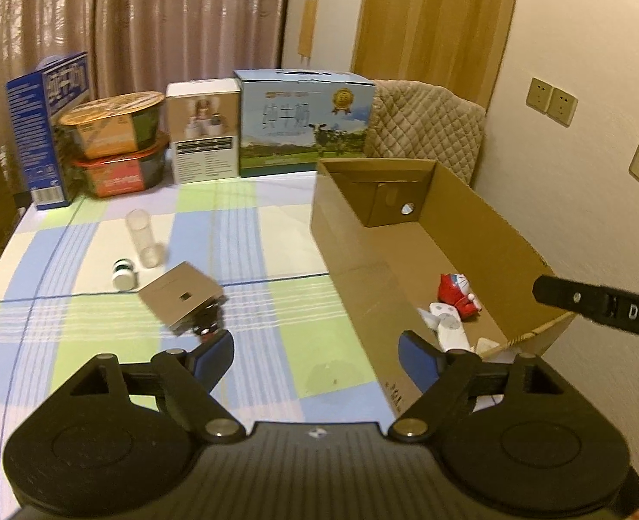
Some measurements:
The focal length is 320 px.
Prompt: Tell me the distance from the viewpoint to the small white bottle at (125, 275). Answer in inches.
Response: Somewhere near 14.5 inches.

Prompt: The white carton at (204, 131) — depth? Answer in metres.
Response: Its depth is about 0.533 metres.

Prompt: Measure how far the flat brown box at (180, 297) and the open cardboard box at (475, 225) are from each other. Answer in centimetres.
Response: About 42.2 centimetres apart.

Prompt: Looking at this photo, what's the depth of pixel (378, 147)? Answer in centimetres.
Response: Its depth is about 79.2 centimetres.

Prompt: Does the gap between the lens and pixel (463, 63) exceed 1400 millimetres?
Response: no

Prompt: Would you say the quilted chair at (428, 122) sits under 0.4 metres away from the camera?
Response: no

